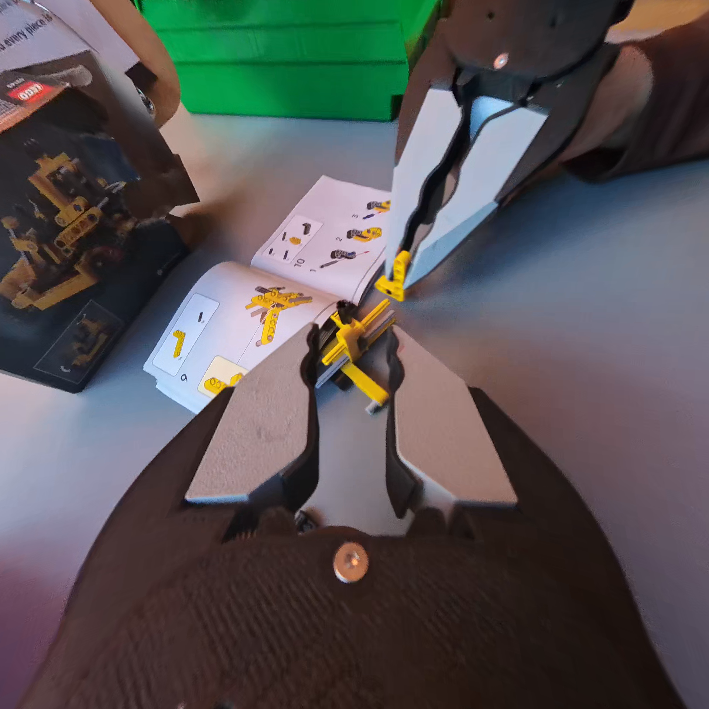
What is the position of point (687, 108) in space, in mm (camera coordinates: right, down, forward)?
(214, -159, 191)

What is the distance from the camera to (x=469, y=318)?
7.96 inches

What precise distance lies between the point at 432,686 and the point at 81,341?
0.862 ft

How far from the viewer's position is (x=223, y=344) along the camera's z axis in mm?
184

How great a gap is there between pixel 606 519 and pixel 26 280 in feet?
1.079

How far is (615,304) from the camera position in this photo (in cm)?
19.3

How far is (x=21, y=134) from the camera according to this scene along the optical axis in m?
0.145

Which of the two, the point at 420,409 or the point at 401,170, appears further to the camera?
the point at 401,170

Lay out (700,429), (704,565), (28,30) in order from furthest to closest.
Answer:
(28,30)
(700,429)
(704,565)

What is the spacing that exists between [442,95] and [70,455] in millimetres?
311

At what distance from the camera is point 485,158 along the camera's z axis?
152 millimetres

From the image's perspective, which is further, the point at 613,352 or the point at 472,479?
the point at 613,352

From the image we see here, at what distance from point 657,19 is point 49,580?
70.5 cm

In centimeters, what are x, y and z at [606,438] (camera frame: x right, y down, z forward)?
(13.6, 4.5, 16.0)

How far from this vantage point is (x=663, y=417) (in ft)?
0.529

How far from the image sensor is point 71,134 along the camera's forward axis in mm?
161

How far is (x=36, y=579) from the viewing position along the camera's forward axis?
0.542 feet

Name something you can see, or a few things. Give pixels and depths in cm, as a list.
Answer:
- open booklet (237, 307): 19.1 cm
- dark toy box (69, 230): 17.6 cm
- yellow-and-grey brick build (355, 345): 18.0 cm
